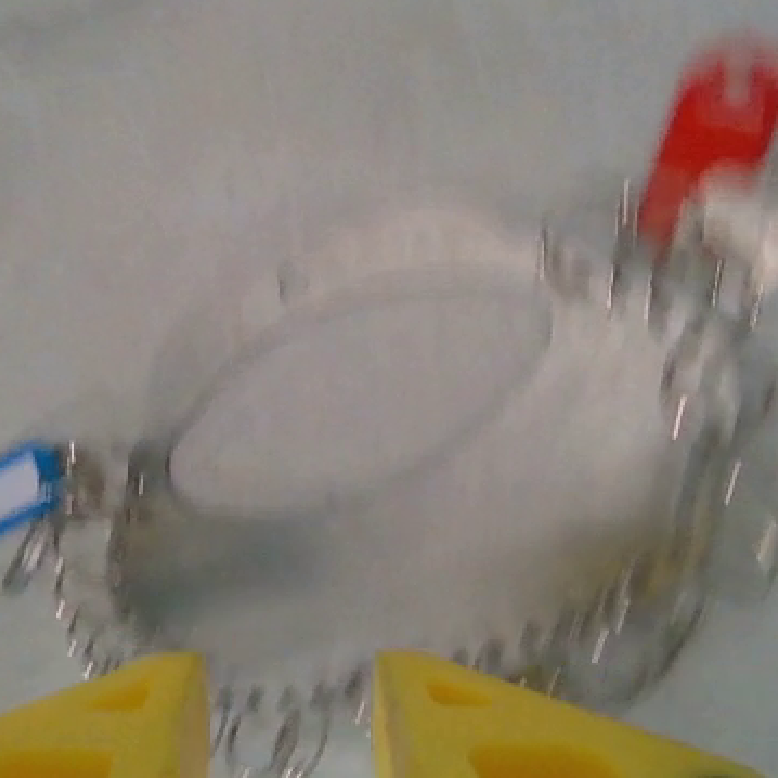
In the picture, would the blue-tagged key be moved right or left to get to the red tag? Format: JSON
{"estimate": "right"}
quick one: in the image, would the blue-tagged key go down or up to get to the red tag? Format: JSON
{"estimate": "up"}
